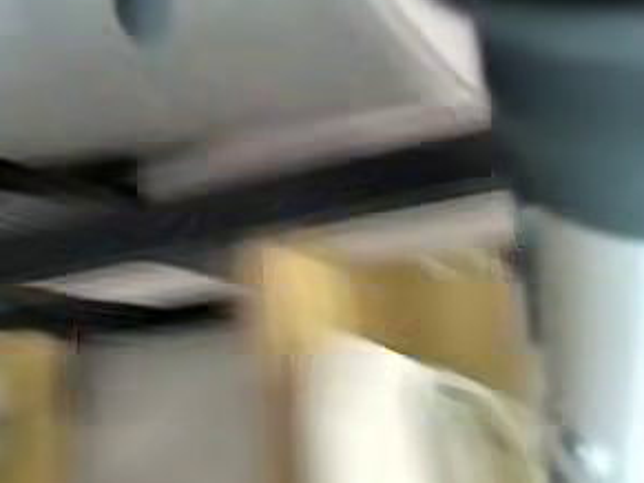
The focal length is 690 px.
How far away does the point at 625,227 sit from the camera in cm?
8.8

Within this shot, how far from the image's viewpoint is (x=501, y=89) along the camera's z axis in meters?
0.083

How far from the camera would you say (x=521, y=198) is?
0.096 m

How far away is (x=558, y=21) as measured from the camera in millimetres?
69

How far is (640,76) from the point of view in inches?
2.79

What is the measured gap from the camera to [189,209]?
266mm

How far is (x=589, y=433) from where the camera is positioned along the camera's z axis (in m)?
0.121
